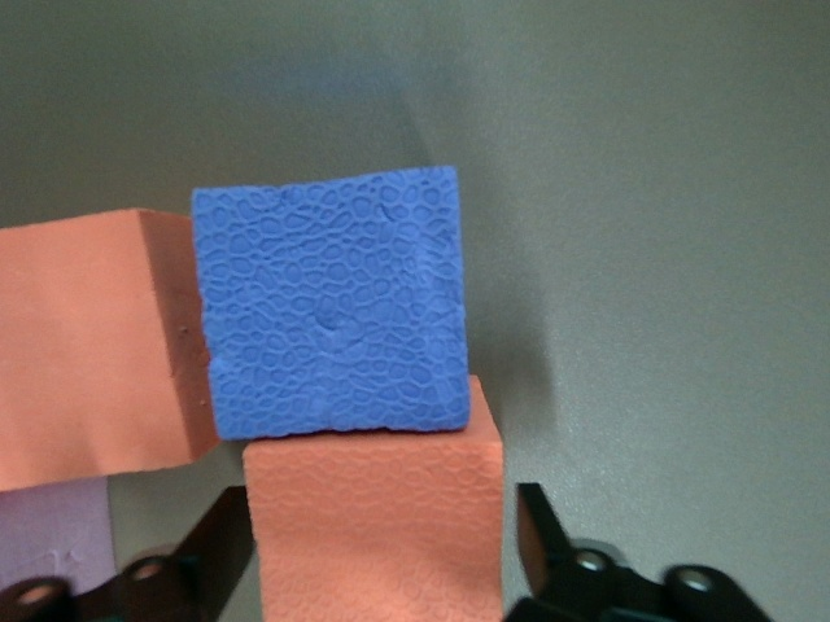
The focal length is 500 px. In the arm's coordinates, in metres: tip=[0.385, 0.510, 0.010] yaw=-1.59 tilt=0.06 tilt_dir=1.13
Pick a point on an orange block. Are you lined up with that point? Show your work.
Orange block: at (374, 517)
Going straight down, the gripper lands at: (384, 495)
Error right in the image ≈ 0.004 m
Error up in the image ≈ 0.018 m (measured parallel to the ground, though from here the point appears below the landing spot)
Image right, in the arm's axes = (cos(yaw), sin(yaw)) = (cos(-1.59), sin(-1.59)) = (-0.019, -1.000)
Image up, in the arm's axes = (-sin(yaw), cos(yaw)) = (1.000, -0.019)
Move = error right · image right + error up · image up = 0.004 · (-0.019, -1.000) + 0.018 · (1.000, -0.019) = (0.018, -0.004) m
Target = tip + move = (0.385, 0.510) + (0.018, -0.004) = (0.403, 0.506) m
Distance to move = √(0.018² + (-0.004)²) = 0.018 m
Lined up (within 0.02 m)? 0.018 < 0.02, so yes
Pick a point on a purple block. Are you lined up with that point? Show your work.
Purple block: at (57, 534)
Going straight down, the gripper lands at: (384, 495)
Error right in the image ≈ -0.103 m
Error up in the image ≈ -0.008 m
Image right, in the arm's axes = (cos(yaw), sin(yaw)) = (cos(-1.59), sin(-1.59)) = (-0.019, -1.000)
Image up, in the arm's axes = (-sin(yaw), cos(yaw)) = (1.000, -0.019)
Move = error right · image right + error up · image up = -0.103 · (-0.019, -1.000) + (-0.008) · (1.000, -0.019) = (-0.006, 0.103) m
Target = tip + move = (0.385, 0.510) + (-0.006, 0.103) = (0.379, 0.613) m
Distance to move = √((-0.006)² + 0.103²) = 0.103 m
Lined up (within 0.02 m)? 0.103 ≥ 0.02, so no
